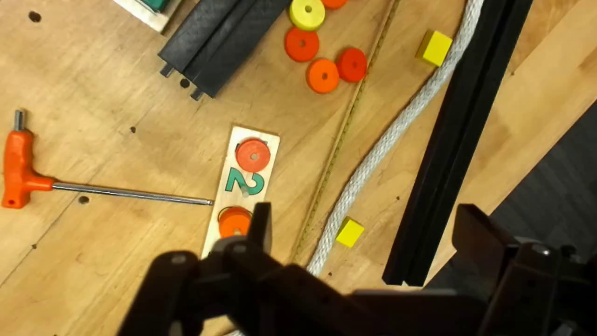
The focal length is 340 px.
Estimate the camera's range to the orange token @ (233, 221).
About 14.6 inches

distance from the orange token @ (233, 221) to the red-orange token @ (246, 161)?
About 2.6 inches

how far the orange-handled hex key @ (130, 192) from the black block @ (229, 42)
About 7.2 inches

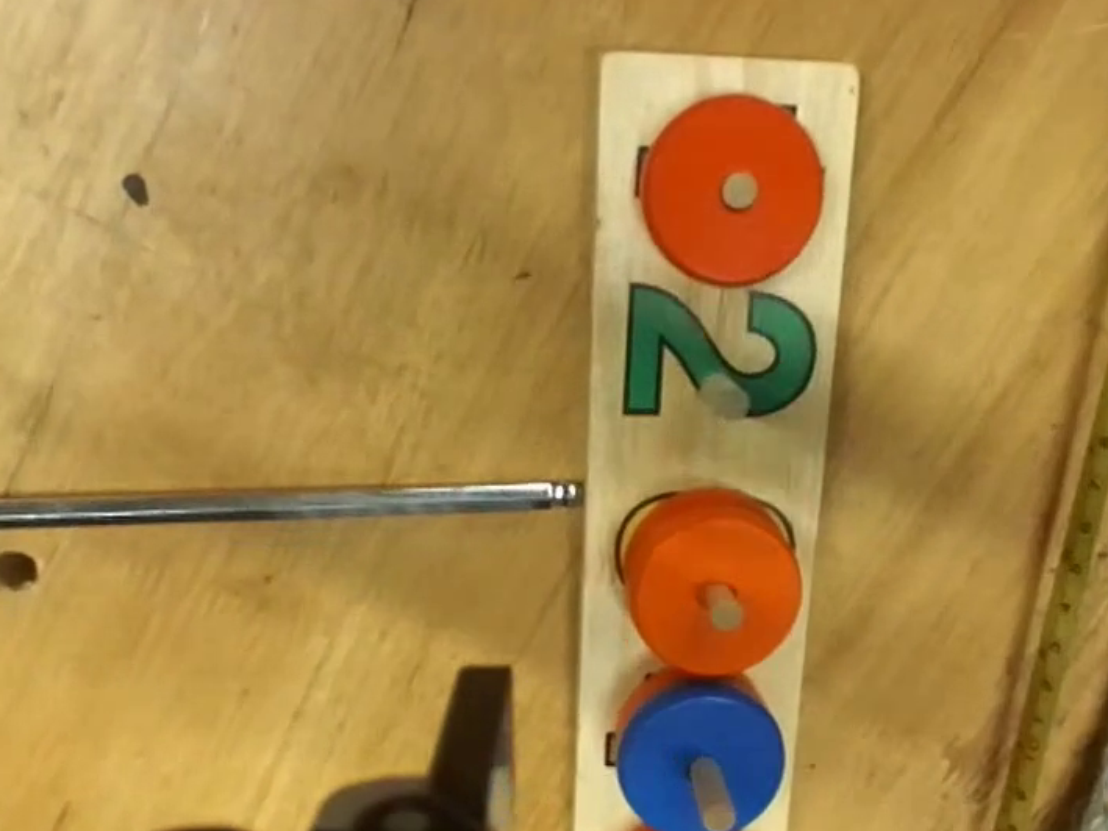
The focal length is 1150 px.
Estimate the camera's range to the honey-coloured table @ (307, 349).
About 9.8 inches

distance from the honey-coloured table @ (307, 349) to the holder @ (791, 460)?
About 4.3 inches

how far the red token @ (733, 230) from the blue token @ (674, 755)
About 4.5 inches

